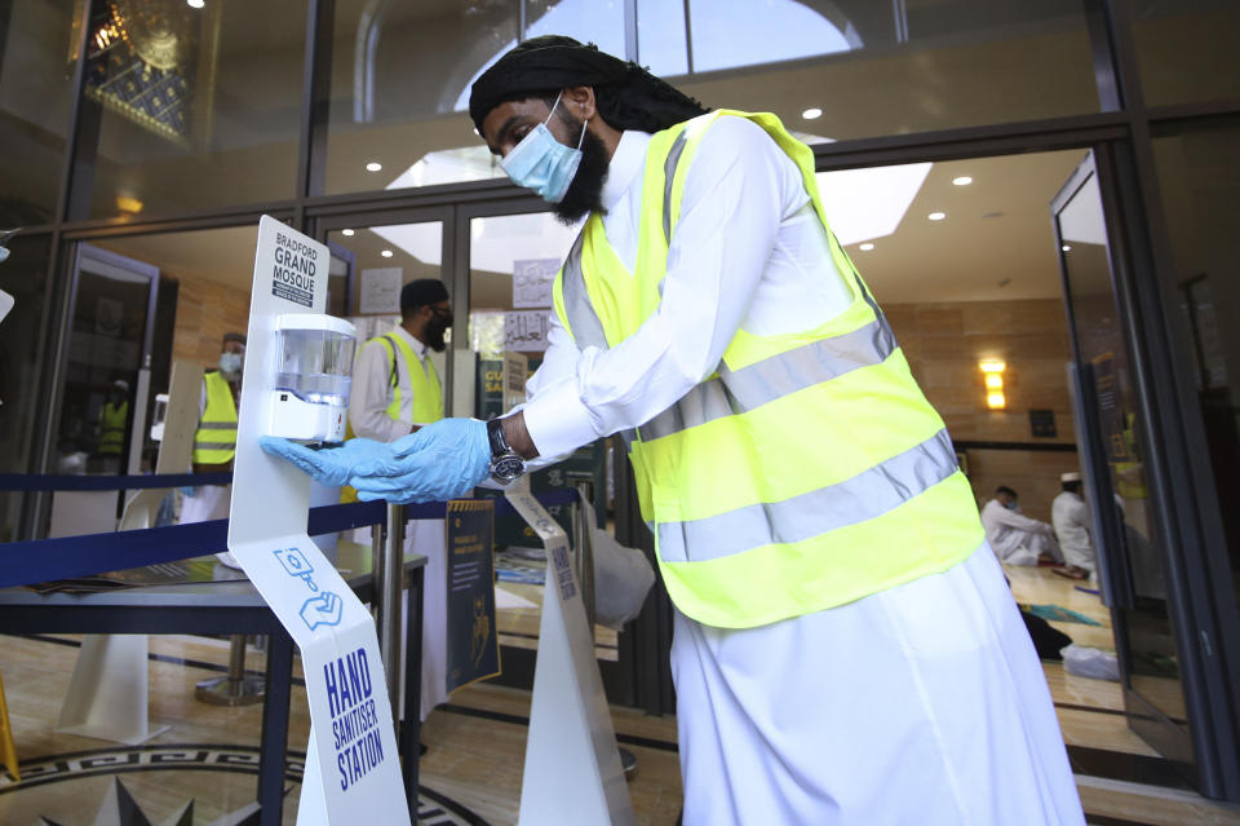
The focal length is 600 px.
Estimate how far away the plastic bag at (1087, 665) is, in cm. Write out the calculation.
Edges: (1062, 660), (1119, 668)
Physical size ≈ 29.0 cm
Size in the image = sqrt((1119 - 1062)^2 + (668 - 660)^2) = 58 px
Distance = focal length * physical size / size in the image = 600 * 29.0 / 58 = 300.0 cm
